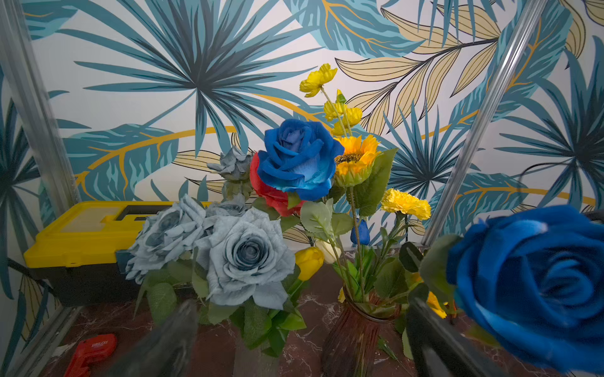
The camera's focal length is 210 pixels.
| the spot at pixel (x=488, y=129) → the spot at pixel (x=214, y=42) length (inches) | 35.1 |
| the spot at pixel (x=267, y=120) → the spot at pixel (x=245, y=37) length (inches) | 7.2 |
| the spot at pixel (x=126, y=98) → the spot at pixel (x=142, y=108) length (inches) | 1.3 |
| the spot at pixel (x=245, y=37) depth from viewpoint (inches) | 19.4 |
| depth diff the spot at pixel (x=488, y=129) - the spot at pixel (x=267, y=120) (inches) | 6.0 |
